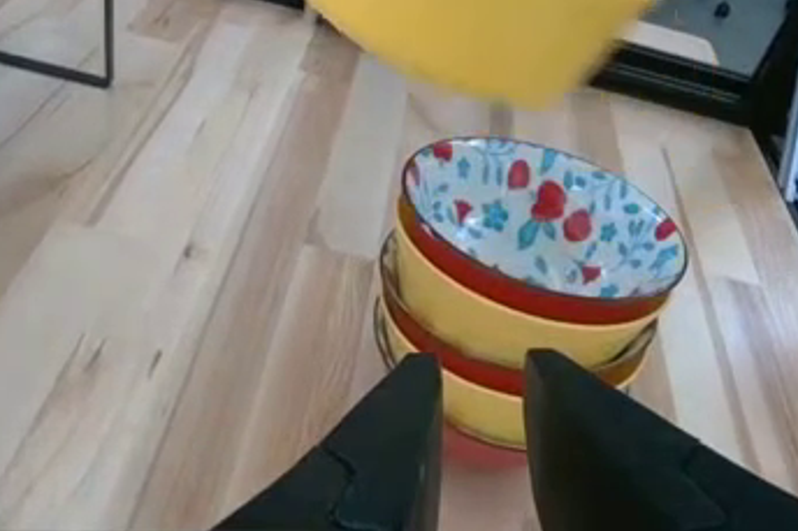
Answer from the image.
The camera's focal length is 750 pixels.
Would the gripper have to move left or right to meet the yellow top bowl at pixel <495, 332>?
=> right
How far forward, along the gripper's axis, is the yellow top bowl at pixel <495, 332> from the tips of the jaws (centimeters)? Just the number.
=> 15.2
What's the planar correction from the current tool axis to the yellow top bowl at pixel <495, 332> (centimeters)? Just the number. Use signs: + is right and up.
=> (1.7, -6.4)
